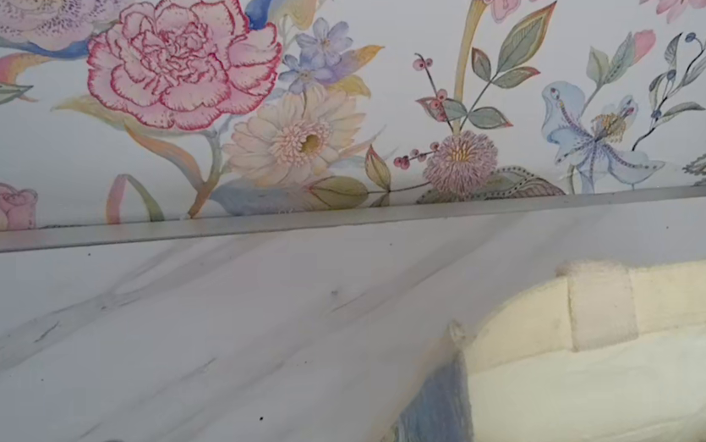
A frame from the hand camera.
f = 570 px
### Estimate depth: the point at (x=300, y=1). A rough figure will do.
0.46 m.

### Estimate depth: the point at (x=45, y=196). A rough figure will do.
0.56 m.

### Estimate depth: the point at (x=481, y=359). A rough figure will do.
0.22 m.

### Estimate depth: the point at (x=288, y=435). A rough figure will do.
0.47 m.

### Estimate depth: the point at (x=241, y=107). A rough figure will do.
0.53 m.

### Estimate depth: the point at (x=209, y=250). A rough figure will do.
0.57 m.

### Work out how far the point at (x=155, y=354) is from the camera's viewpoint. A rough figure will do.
0.50 m.

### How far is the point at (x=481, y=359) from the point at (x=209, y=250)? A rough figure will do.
0.39 m.

